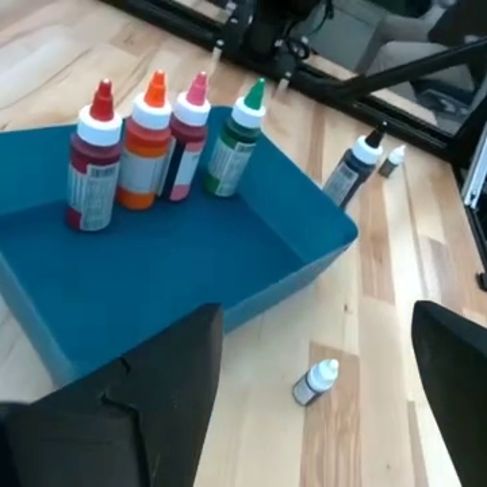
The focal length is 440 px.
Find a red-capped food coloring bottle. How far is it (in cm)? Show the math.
Location: (96, 149)
Opposite edges: (71, 154), (119, 157)
Apparent span = sqrt((119 - 71)^2 + (157 - 154)^2) = 48 px
Actual span: about 3.1 cm
Depth = focal length * actual span / apparent span = 440 * 3.1 / 48 = 28.4 cm
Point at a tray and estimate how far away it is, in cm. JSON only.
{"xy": [96, 288], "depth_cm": 31.7}
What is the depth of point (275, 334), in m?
0.355
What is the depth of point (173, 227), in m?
0.387
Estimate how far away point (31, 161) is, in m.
0.314
